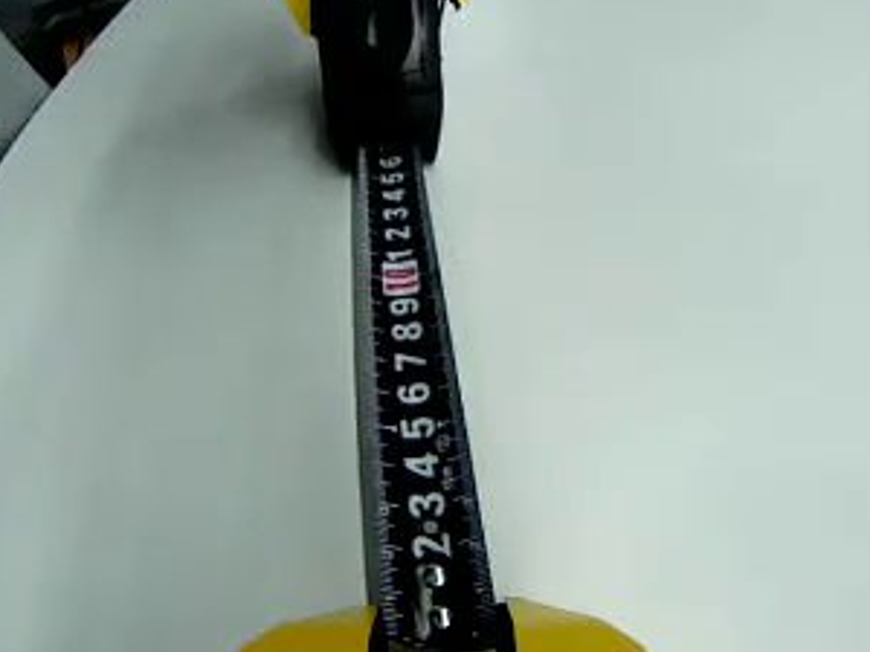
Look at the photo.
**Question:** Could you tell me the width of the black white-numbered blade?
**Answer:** 22 millimeters

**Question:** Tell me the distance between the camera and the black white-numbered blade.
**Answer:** 115 millimeters

